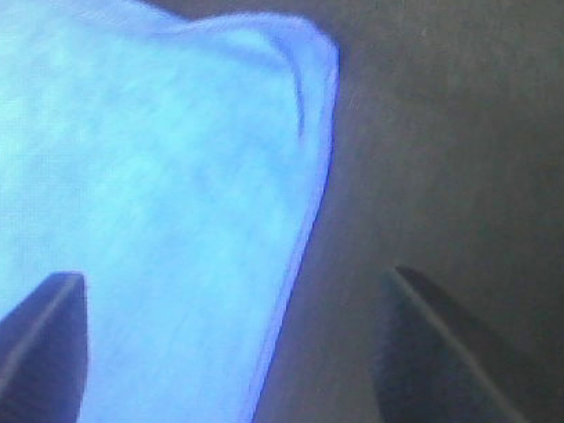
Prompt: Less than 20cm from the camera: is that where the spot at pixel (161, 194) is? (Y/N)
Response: N

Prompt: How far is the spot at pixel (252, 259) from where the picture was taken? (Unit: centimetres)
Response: 27.2cm

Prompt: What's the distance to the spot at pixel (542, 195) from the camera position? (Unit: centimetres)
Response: 28.2cm

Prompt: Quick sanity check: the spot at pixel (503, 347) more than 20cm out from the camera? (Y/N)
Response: N

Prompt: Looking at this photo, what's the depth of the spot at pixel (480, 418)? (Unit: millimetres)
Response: 86mm

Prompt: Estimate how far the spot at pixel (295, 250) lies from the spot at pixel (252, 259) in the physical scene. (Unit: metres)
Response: 0.017m

